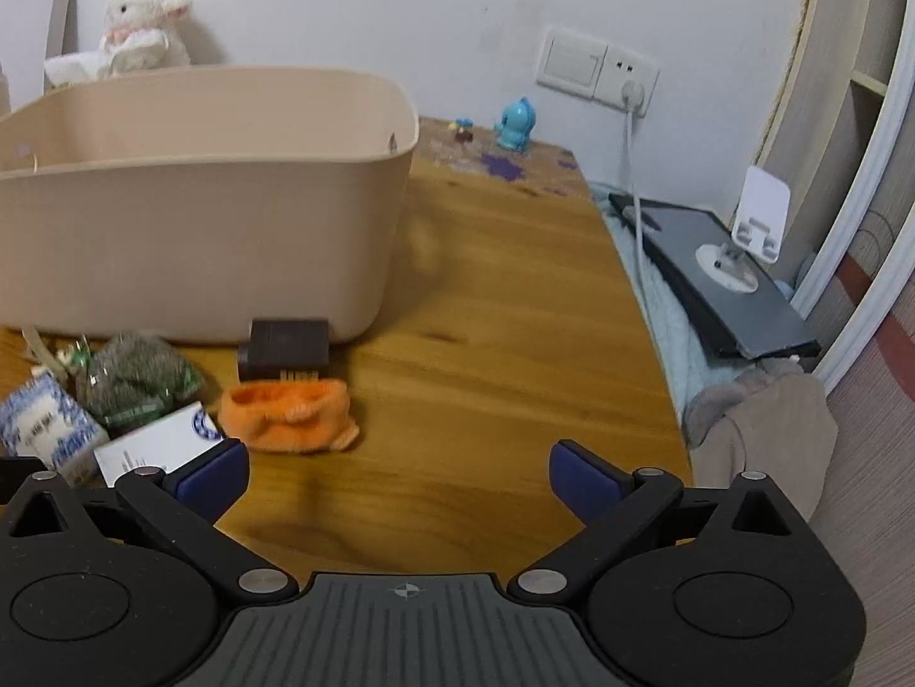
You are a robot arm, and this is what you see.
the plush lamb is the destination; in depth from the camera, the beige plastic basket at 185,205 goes farther
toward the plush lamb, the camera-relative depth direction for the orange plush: farther
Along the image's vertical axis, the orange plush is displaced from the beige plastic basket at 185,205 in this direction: down.
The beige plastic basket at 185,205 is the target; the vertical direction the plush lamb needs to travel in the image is down.
